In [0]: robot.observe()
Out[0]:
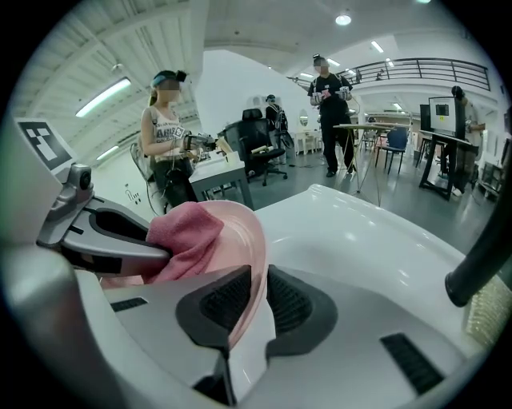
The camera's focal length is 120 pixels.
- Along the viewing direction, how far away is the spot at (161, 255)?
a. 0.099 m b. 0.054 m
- a.
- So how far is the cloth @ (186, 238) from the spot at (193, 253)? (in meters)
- 0.019 m
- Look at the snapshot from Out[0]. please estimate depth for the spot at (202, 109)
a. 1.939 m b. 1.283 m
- a.
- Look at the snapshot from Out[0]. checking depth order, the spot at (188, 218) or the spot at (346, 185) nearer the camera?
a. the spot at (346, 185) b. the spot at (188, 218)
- b.
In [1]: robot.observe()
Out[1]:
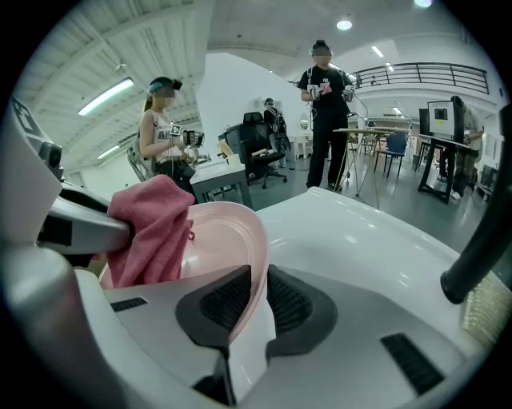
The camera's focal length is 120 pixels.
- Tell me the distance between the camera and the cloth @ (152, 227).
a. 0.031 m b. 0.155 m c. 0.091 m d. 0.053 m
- c.
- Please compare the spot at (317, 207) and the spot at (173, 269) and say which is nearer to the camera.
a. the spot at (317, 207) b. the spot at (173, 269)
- b.
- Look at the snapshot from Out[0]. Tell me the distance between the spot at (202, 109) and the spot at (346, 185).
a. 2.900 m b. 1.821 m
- a.
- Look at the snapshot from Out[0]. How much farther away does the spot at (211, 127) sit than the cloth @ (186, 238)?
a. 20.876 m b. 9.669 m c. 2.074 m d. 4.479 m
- c.
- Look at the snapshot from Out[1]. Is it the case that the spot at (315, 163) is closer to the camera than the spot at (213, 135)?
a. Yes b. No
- a.
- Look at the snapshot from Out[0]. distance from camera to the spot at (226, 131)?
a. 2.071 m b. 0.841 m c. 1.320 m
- a.
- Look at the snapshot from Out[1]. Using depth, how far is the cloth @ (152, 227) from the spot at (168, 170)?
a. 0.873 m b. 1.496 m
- a.
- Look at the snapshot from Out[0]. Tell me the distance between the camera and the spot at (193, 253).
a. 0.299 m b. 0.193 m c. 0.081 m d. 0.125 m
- d.
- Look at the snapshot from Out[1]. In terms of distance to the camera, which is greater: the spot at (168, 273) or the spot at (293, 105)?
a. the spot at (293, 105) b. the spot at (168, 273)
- a.
